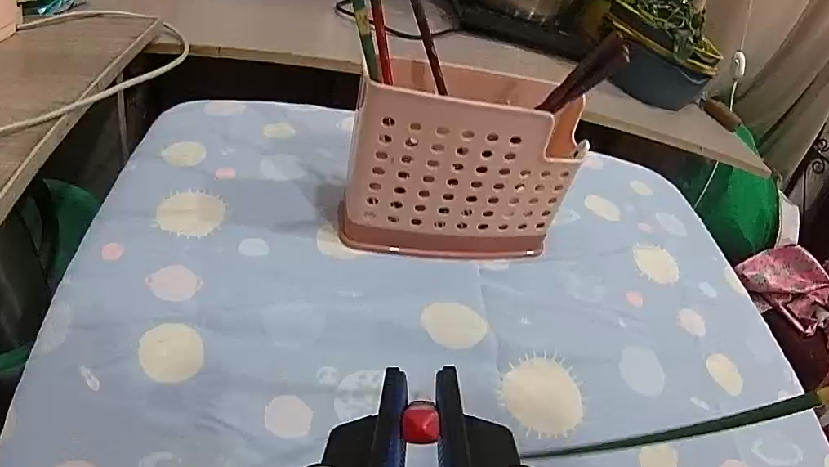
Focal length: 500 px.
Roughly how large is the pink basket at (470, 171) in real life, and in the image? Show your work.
True size: about 15.7 cm
Edges: (452, 257), (479, 70)
Size in the image = sqrt((479 - 452)^2 + (257 - 70)^2) = 189 px
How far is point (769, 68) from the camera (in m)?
1.097
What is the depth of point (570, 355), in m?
0.372
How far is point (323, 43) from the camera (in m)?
0.625
